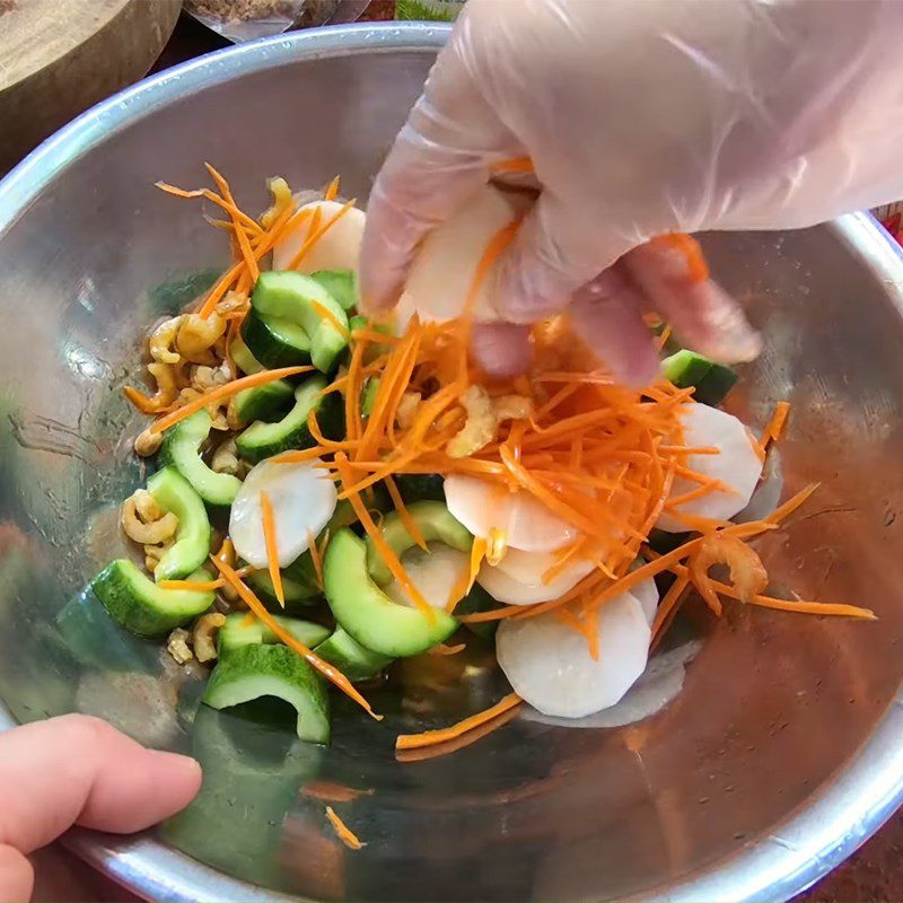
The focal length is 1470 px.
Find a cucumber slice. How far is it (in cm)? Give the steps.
Pixel: (376, 605)
Edge pixels: (326, 559), (426, 650)
Size in pixels = √((426 − 326)² + (650 − 559)²) = 135 px
Real size ≈ 3.7 cm
Depth = focal length × real size / size in pixels = 1470 × 3.7 / 135 = 40.3 cm
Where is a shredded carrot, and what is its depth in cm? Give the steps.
Pixel: (291, 639)
Edge pixels: (210, 558), (377, 720)
Size in pixels = √((377 − 210)² + (720 − 558)²) = 233 px
Real size ≈ 6.6 cm
Depth = focal length × real size / size in pixels = 1470 × 6.6 / 233 = 41.6 cm
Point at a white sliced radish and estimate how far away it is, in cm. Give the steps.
Pixel: (570, 660)
Edge pixels: (505, 672), (648, 645)
Size in pixels = √((648 − 505)² + (672 − 645)²) = 146 px
Real size ≈ 4.2 cm
Depth = focal length × real size / size in pixels = 1470 × 4.2 / 146 = 42.3 cm
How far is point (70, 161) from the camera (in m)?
0.434
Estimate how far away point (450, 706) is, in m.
0.430
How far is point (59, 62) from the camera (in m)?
0.484
